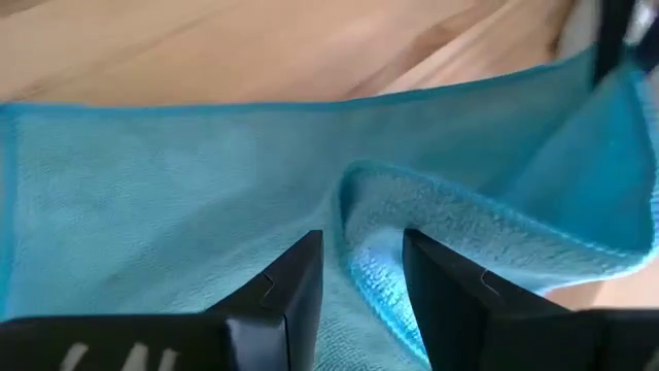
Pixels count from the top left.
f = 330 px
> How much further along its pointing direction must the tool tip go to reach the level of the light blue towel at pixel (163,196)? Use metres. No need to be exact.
0.05 metres
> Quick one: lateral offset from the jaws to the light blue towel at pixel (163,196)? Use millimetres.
left 89 millimetres
